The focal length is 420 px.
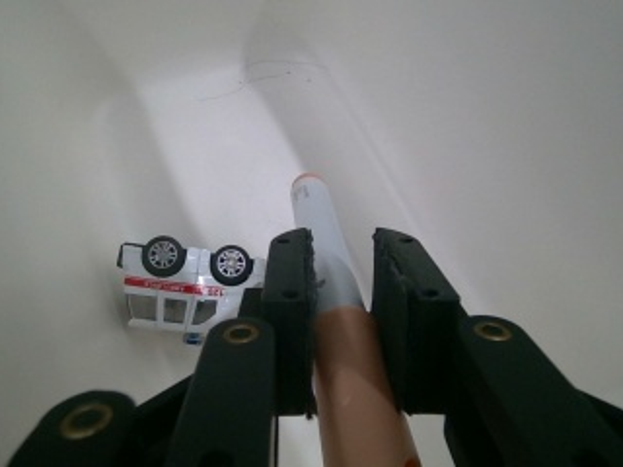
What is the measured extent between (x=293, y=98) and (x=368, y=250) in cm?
10.9

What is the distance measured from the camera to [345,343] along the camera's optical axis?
8.7cm

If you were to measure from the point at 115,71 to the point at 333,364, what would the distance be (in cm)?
21.7

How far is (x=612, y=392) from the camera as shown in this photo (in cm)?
15.2

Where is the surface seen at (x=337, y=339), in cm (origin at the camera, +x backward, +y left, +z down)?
(-8.8, -0.5, 2.2)

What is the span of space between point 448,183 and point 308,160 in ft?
0.265

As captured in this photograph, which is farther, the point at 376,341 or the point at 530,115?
the point at 530,115

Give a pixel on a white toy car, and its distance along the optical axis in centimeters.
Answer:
(185, 287), 17.7 centimeters

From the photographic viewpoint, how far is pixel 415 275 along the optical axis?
0.250 ft

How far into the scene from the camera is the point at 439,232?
23.4cm

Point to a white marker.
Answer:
(316, 207)

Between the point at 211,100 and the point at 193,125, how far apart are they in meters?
0.021

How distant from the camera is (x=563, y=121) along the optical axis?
0.158m

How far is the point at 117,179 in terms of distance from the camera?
0.229 m

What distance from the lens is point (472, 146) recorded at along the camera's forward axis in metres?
0.201

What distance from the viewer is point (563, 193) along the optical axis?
0.166 m

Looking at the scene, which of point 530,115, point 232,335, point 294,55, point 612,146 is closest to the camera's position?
point 232,335

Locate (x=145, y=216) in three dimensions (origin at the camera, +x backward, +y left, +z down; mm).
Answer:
(-223, 88, -9)

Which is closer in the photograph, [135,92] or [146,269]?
[146,269]
